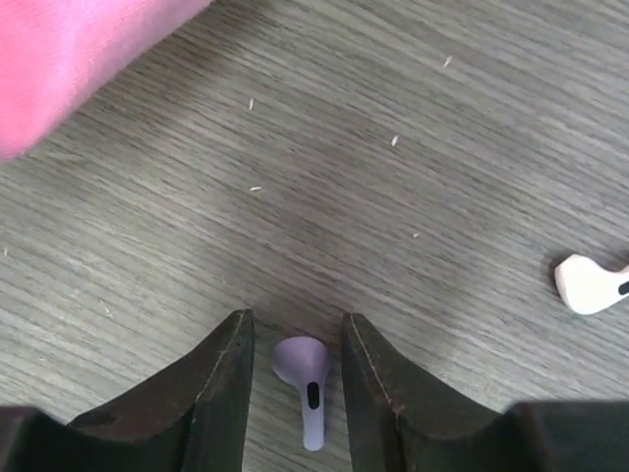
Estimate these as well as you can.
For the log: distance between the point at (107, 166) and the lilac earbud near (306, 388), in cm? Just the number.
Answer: 8.7
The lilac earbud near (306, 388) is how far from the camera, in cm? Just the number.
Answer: 14.5
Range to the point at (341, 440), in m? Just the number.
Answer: 0.149
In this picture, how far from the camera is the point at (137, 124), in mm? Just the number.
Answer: 153
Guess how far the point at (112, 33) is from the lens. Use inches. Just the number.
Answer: 3.6
